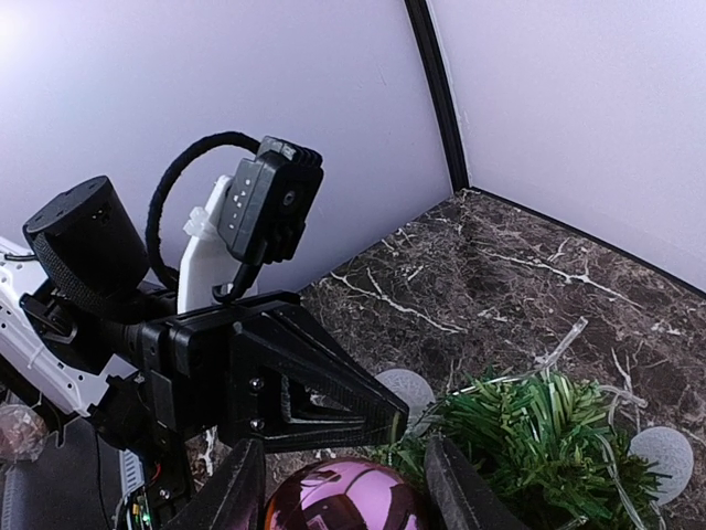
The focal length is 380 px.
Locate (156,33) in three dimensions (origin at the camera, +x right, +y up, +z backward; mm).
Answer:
(-275, 341, -437)

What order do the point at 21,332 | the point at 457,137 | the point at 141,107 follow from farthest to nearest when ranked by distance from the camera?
the point at 457,137
the point at 141,107
the point at 21,332

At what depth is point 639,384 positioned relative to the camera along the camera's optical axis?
0.331m

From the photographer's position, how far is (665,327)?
0.365 metres

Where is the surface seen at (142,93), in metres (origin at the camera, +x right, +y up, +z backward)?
(-0.296, 0.255, -0.466)

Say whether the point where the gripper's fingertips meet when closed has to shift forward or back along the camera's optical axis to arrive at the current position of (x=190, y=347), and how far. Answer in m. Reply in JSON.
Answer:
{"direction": "forward", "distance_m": 0.046}

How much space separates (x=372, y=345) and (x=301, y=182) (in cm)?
40.5

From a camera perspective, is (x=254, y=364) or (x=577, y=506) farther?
(x=254, y=364)

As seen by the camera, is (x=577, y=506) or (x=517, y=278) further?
(x=517, y=278)

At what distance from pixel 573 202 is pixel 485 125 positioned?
0.225 m

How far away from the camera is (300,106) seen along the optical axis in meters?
0.596

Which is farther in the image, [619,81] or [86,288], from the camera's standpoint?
[619,81]

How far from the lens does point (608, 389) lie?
347 millimetres

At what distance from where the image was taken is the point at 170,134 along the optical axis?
20.20 inches

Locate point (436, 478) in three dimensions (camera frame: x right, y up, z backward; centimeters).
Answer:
(2.3, -5.3, -8.2)

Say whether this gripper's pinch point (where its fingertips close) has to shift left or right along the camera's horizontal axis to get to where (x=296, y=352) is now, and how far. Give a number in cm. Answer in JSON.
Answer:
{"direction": "left", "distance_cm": 2.0}

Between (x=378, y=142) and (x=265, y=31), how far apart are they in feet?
0.983

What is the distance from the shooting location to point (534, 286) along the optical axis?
0.507 metres

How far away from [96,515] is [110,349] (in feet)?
1.399

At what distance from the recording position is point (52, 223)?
152 millimetres

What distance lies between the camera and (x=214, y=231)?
0.162 m

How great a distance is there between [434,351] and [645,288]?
329mm

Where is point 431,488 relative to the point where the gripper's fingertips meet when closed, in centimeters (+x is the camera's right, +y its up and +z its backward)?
(2.3, -0.5, 0.9)

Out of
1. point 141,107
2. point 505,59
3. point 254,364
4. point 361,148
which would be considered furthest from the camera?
point 361,148

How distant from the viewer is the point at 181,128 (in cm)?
51.7

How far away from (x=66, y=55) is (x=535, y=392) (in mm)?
641

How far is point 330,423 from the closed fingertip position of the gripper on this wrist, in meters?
0.067
